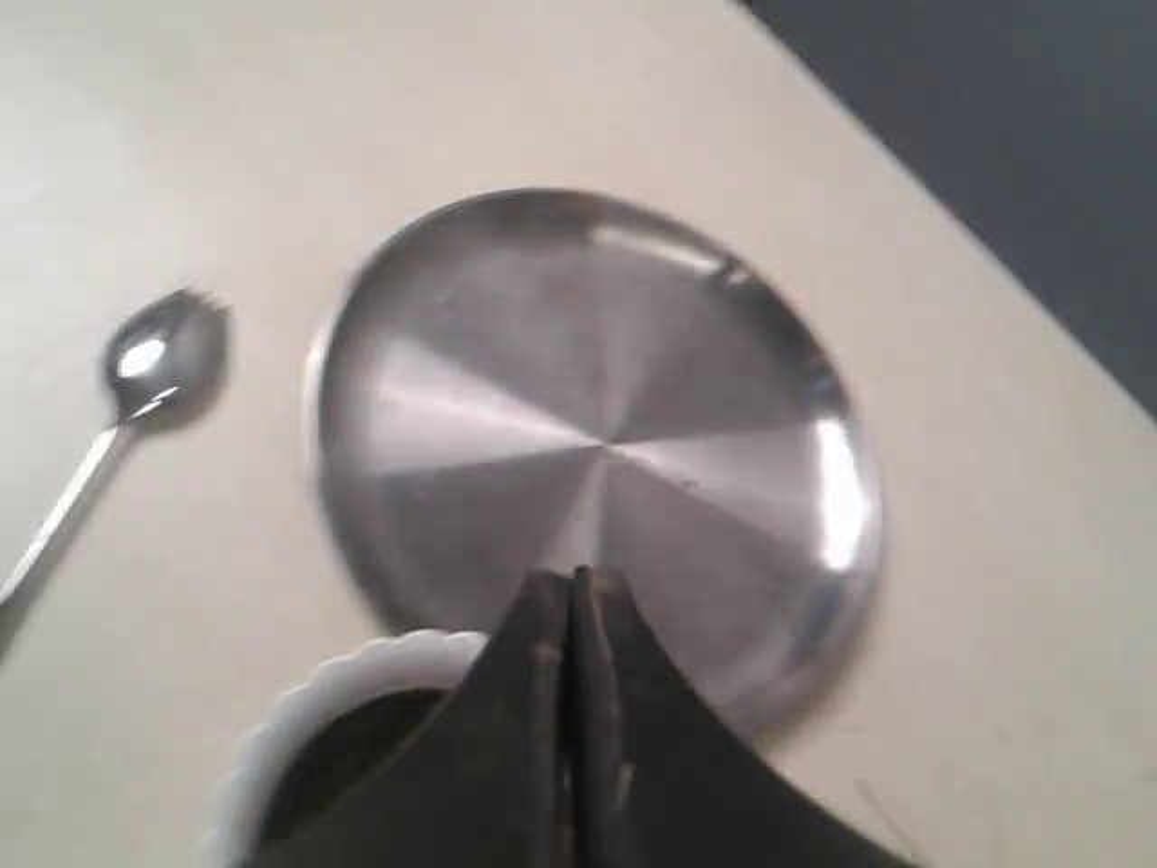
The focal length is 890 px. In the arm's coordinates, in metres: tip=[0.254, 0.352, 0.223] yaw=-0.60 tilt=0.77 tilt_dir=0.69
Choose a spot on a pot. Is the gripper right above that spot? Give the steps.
Pot: at (346, 697)
Going straight down, the gripper lands at: (411, 699)
Offset right in the picture ≈ -0.021 m
Offset up in the picture ≈ 0.000 m
Picture right, in the arm's axes = (cos(yaw), sin(yaw)) = (cos(-0.60), sin(-0.60)) = (0.825, -0.565)
Picture up, in the arm's axes = (-sin(yaw), cos(yaw)) = (0.565, 0.825)
Move = offset right · picture right + offset up · picture up = -0.021 · (0.825, -0.565) + 0.000 · (0.565, 0.825) = (-0.017, 0.012) m
Goal = tip + move = (0.254, 0.352) + (-0.017, 0.012) = (0.237, 0.364) m
Length of the move = √((-0.017)² + 0.012²) = 0.021 m
Lined up (within 0.02 m)? 0.021 ≥ 0.02, so no
